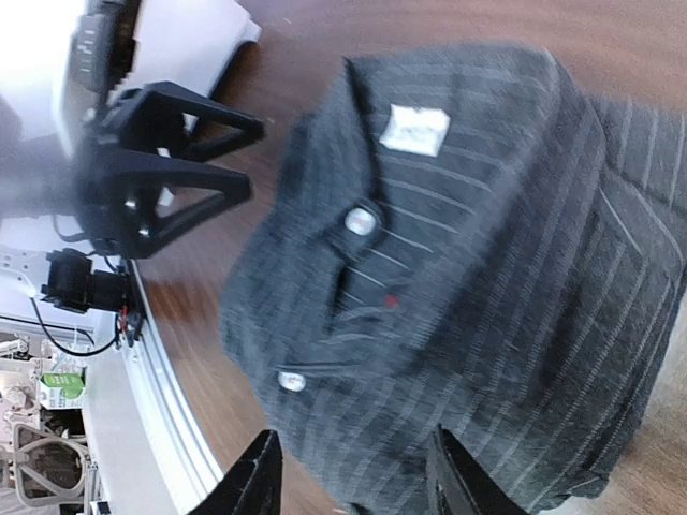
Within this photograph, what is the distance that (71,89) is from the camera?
135 mm

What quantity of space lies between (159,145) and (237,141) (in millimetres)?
55

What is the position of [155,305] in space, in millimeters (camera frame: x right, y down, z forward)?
(-259, 67, 437)

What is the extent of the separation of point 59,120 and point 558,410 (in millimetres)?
264

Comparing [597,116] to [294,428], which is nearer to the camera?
[597,116]

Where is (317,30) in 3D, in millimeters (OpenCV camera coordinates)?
(-31, -223, 314)

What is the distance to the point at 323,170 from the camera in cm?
19.9

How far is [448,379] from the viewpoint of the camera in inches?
5.12

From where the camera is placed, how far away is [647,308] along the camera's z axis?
0.091 meters

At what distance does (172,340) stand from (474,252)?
374mm

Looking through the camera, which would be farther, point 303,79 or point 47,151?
point 303,79

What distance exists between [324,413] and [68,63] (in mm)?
211

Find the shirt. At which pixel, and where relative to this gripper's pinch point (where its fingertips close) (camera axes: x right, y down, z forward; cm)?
(471, 258), offset (3.8, -5.4, 2.2)

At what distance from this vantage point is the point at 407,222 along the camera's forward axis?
0.515ft

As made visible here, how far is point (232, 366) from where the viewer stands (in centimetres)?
28.7

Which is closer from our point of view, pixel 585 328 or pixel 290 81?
pixel 585 328

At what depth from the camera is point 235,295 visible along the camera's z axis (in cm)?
22.7

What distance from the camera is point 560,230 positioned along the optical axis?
0.111m
